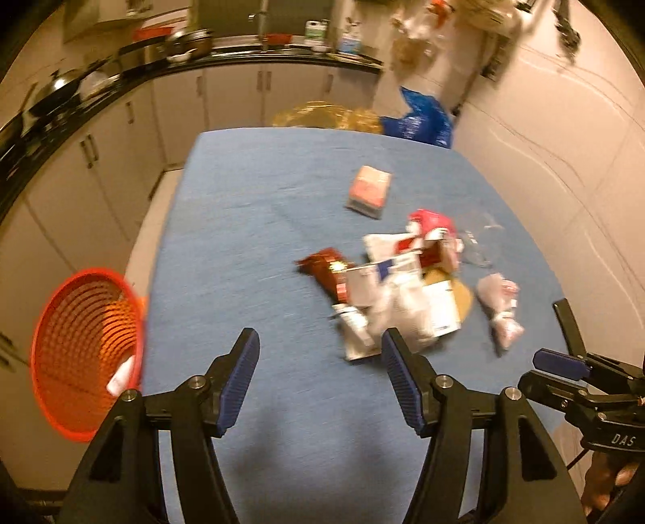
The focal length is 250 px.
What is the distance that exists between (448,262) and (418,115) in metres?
0.82

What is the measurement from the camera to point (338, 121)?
896mm

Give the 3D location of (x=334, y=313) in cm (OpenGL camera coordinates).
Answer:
(1.4, -4.5, -24.4)

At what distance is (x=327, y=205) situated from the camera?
13.47 inches

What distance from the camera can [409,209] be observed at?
14.60 inches

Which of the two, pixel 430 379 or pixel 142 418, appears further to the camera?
pixel 430 379

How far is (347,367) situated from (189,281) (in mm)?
182

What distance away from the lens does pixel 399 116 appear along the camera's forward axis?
3.640 feet

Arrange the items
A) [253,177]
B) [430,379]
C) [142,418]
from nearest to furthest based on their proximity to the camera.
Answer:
[142,418] < [430,379] < [253,177]

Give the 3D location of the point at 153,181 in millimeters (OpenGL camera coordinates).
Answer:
(-1094, 565, -1281)

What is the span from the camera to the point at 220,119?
129.1cm

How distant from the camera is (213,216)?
0.30 m

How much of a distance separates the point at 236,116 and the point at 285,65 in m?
0.46

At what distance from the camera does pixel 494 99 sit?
0.51 m

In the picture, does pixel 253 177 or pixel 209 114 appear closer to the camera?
pixel 253 177

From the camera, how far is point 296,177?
37.1 centimetres

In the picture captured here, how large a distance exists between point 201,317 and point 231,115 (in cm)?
154.0

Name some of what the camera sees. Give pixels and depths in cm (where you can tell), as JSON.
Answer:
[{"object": "red mesh basket", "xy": [86, 355]}, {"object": "blue tabletop", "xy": [250, 225], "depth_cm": 29.6}, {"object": "small pink-orange box", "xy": [369, 189], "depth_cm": 34.5}, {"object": "dark red-brown wrapper", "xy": [326, 265], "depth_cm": 24.4}]
